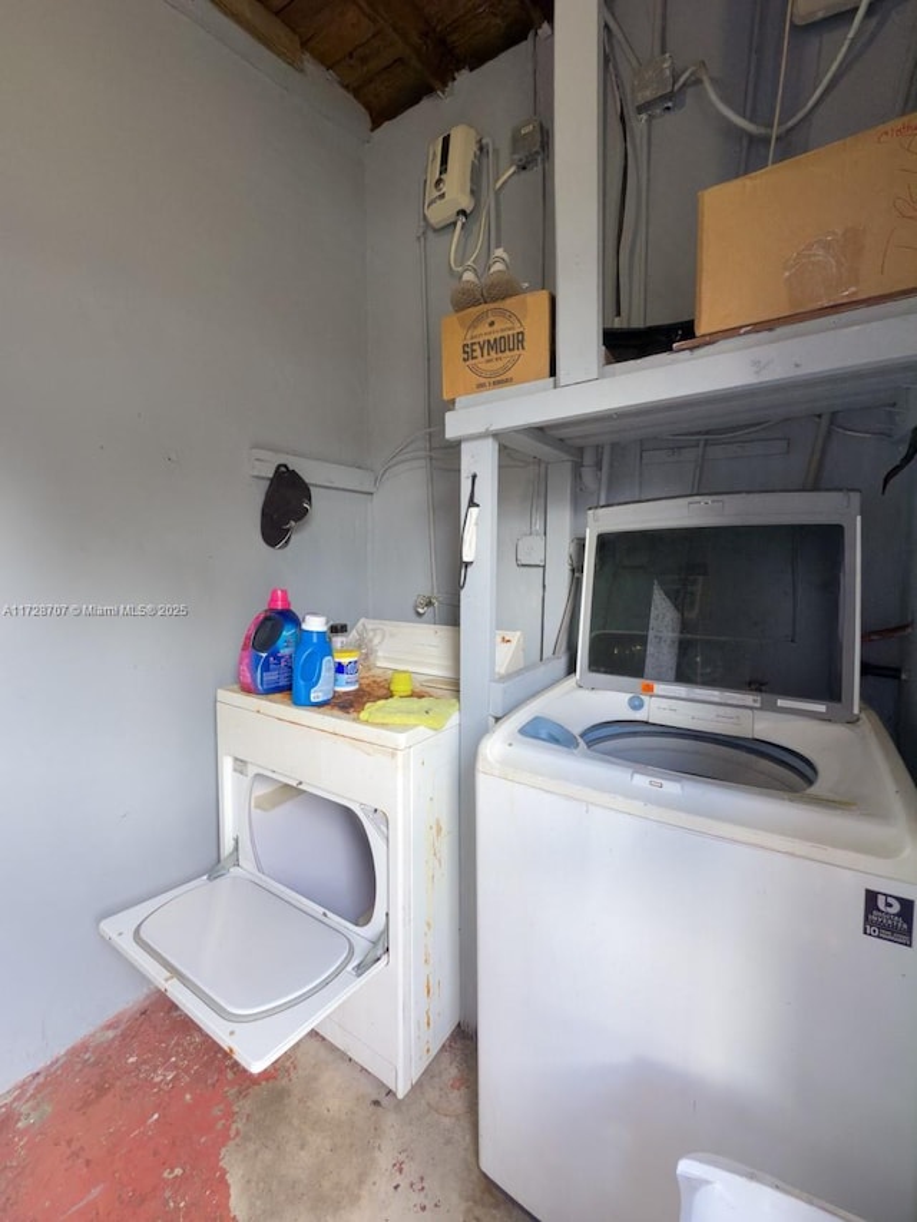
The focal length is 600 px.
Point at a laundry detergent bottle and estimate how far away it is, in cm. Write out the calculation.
Location: (270, 648)
Opposite edges: (258, 695), (282, 590)
Apparent size = sqrt((282 - 258)**2 + (695 - 590)**2) = 108 px
True size ~ 31.4 cm
Distance = focal length * true size / apparent size = 600 * 31.4 / 108 = 174.4 cm
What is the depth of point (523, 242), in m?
1.981
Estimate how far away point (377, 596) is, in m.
2.426
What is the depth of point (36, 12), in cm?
146.0
